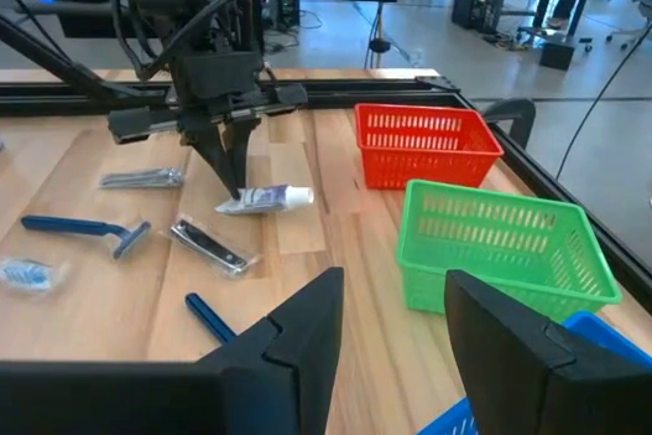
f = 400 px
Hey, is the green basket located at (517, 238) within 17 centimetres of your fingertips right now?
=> no
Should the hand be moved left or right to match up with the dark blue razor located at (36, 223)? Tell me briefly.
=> Hmm, left.
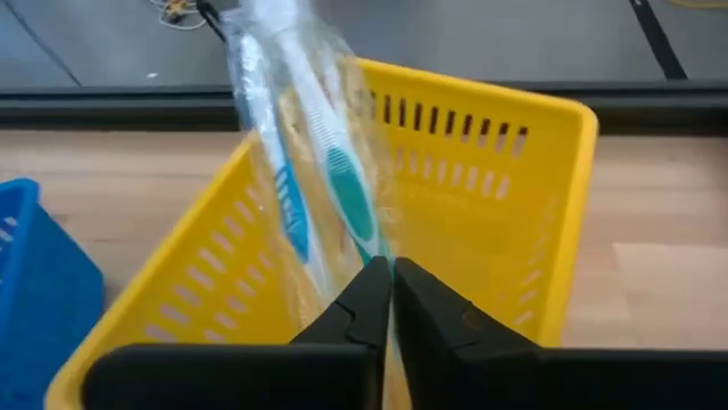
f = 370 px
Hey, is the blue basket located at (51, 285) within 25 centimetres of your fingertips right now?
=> yes
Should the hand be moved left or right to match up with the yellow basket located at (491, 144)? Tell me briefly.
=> Hmm, right.
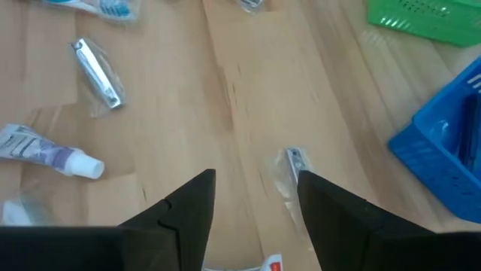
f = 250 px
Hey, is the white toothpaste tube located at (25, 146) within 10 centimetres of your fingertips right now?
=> no
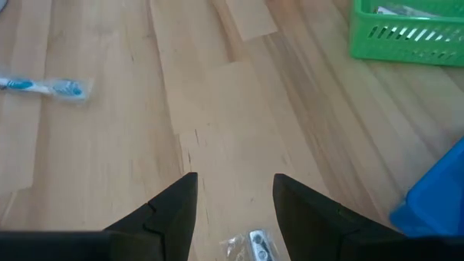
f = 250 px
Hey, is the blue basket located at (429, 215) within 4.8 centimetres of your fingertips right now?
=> no
